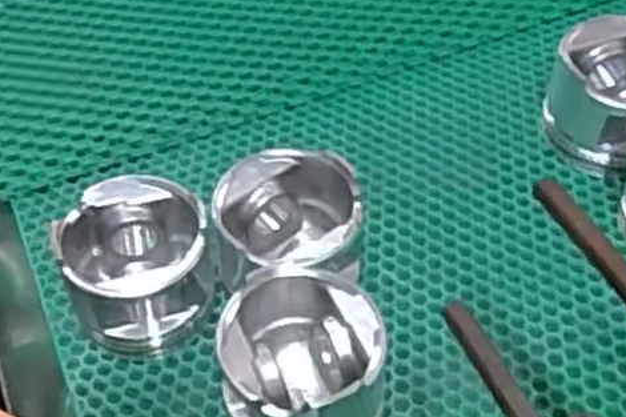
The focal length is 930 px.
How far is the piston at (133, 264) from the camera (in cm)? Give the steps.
Edges: (132, 175), (132, 354)
Physical span ≈ 11.6 cm
Span in pixels = 354 − 175 = 179 px
Depth = focal length × physical span / span in pixels = 930 × 11.6 / 179 = 60.3 cm
